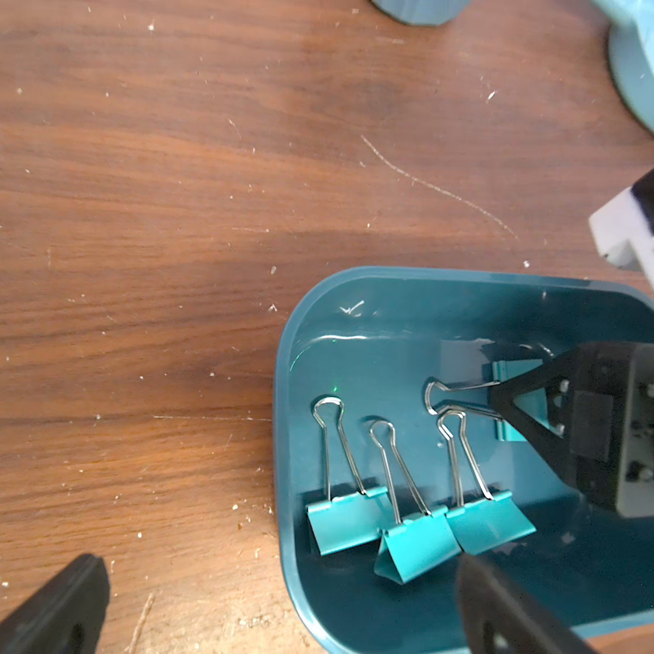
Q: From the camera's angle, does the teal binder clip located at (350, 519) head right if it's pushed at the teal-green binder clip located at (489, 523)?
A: Yes
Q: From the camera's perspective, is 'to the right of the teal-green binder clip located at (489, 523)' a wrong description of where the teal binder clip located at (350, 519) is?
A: Yes
